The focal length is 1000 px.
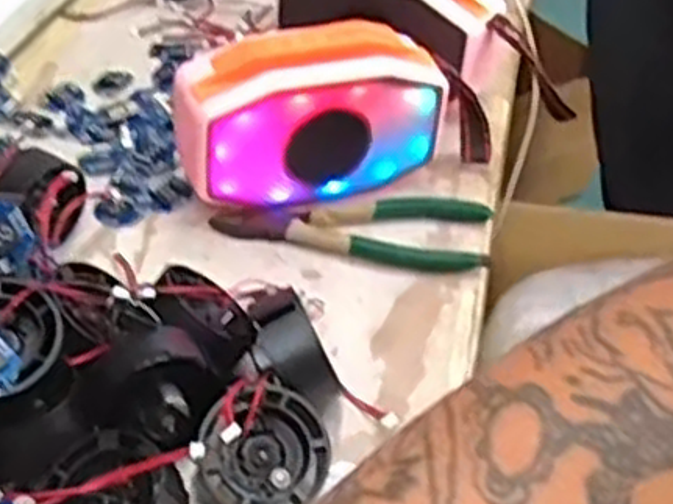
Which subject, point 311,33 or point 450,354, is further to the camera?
point 311,33

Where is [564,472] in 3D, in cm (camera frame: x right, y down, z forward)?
(4.1, 4.0, 18.3)

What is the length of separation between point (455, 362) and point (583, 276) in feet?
2.772

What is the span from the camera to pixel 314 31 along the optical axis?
544 millimetres

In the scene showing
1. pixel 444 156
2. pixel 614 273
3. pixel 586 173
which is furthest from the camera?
pixel 586 173

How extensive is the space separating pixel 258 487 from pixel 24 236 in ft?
0.467

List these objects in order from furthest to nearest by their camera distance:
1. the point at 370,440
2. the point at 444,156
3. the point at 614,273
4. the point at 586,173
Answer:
the point at 586,173 → the point at 614,273 → the point at 444,156 → the point at 370,440

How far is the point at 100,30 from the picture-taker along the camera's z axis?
0.704 meters

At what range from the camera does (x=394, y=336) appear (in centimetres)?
49.5

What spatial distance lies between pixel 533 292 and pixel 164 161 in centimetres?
79.3

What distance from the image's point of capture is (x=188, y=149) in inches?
20.99

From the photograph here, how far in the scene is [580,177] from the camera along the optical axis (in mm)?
1660

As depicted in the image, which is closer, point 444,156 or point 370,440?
point 370,440

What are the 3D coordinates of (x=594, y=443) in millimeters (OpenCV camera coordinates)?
(48, 35, 187)

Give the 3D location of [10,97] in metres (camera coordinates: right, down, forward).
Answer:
(-0.204, -0.097, 0.615)

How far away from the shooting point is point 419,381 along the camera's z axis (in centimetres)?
47.3

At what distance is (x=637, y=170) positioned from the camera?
4.806ft

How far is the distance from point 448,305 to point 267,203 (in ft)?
0.392

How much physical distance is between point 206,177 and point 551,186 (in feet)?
4.051

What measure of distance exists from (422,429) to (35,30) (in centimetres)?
55.5

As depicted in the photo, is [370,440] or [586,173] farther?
[586,173]

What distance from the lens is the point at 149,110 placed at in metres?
0.619

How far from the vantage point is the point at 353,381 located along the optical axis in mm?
473
